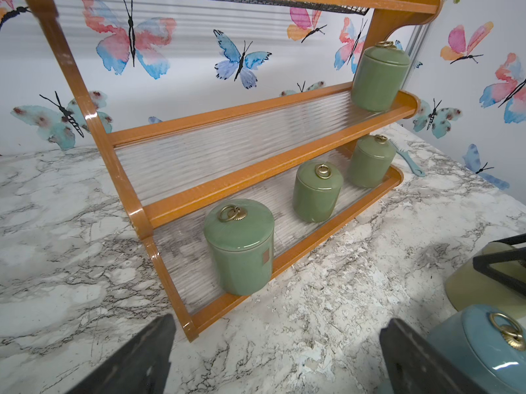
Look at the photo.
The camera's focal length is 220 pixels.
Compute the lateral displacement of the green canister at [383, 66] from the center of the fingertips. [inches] 6.4 inches right
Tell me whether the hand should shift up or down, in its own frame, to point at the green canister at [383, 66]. up
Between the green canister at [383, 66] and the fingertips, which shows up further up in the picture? the green canister at [383, 66]
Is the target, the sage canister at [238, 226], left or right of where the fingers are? left
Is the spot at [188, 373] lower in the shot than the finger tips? yes
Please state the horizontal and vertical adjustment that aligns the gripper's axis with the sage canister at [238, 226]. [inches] 1.6 inches left and 1.7 inches down
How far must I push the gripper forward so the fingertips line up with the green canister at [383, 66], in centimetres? 32.2 centimetres
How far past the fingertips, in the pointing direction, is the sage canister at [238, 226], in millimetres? 138 millimetres
